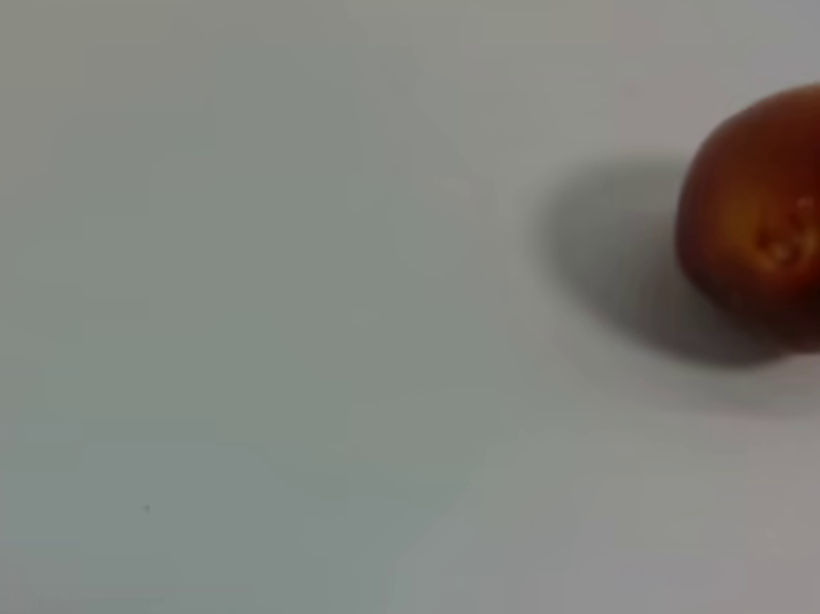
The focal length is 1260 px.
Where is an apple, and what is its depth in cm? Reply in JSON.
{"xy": [783, 218], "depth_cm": 35.2}
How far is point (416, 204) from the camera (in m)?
0.426
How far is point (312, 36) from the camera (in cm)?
46.5
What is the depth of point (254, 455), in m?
0.375
